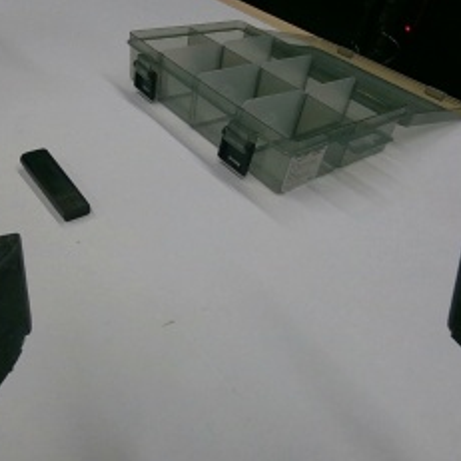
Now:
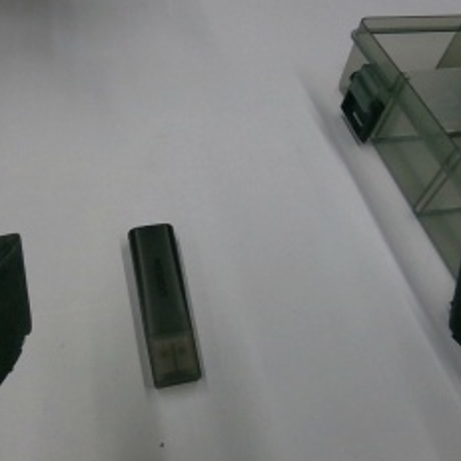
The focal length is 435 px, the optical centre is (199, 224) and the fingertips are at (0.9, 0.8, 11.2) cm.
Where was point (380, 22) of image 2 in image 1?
[143, 33]
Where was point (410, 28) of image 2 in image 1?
[162, 36]
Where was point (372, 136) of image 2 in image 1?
[156, 96]
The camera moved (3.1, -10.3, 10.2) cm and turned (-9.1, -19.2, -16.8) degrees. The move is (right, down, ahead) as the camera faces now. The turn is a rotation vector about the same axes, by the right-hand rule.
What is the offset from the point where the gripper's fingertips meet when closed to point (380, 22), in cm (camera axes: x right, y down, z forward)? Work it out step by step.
In image 1: (143, 33)
Lens distortion: small
With the camera's turn undone = (143, 33) rotated by (9.1, 19.2, 16.8) degrees = (367, -52)
Disparity in y = -52 - 22 = -74 px
Pixels from centre = -52 - 224 = -276 px
Depth = (focal length · move down - pixels from centre · move ahead) / disparity = (435 · (-10.3) - (-276) · 10.2) / (-74) = (-4480.5 - (-2815.2)) / (-74) = -1665.3 / (-74) = 22.5 cm
Right of the camera = (x - centre x) · depth / focal length = (380 - 199) · 22.5 / 435 = 9.4 cm
Down from the camera = (y - centre y) · depth / focal length = (22 - 224) · 22.5 / 435 = -10.4 cm
Offset = (right, down, depth) - fingertips = (9.4, -10.4, 22.5) - (0.9, 0.8, 11.2) = (8.5, -11.2, 11.3) cm
Between the fingers? no
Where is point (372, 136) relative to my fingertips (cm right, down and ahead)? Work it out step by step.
In image 1: (156, 96)
Lens distortion: small
With the camera's turn undone = (156, 96) rotated by (9.1, 19.2, 16.8) degrees = (359, 25)
Disparity in y = 25 - 136 = -111 px
Pixels from centre = 25 - 224 = -199 px
Depth = (focal length · move down - pixels from centre · move ahead) / disparity = (435 · (-10.3) - (-199) · 10.2) / (-111) = (-4480.5 - (-2029.8)) / (-111) = -2450.7 / (-111) = 22.1 cm
Right of the camera = (x - centre x) · depth / focal length = (372 - 199) · 22.1 / 435 = 8.8 cm
Down from the camera = (y - centre y) · depth / focal length = (136 - 224) · 22.1 / 435 = -4.5 cm
Offset = (right, down, depth) - fingertips = (8.8, -4.5, 22.1) - (0.9, 0.8, 11.2) = (7.9, -5.3, 10.9) cm
Between the fingers? no
